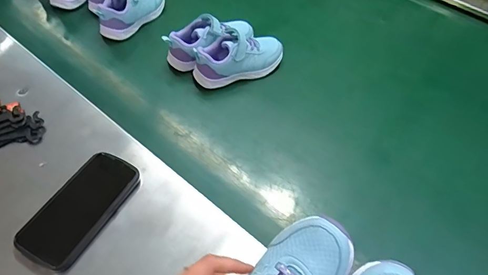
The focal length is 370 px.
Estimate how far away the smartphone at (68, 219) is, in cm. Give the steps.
Edge pixels: (129, 163), (33, 262)
Real size parallel to the image plane ~ 18.3 cm
Apparent size = sqrt((129 - 33)**2 + (262 - 163)**2) = 138 px
Distance from the camera = focal length * real size / apparent size = 370 * 18.3 / 138 = 49.1 cm
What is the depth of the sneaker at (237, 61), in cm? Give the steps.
Edge pixels: (192, 71), (283, 49)
Real size parallel to the image plane ~ 17.3 cm
Apparent size = sqrt((283 - 192)**2 + (71 - 49)**2) = 94 px
Distance from the camera = focal length * real size / apparent size = 370 * 17.3 / 94 = 68.1 cm
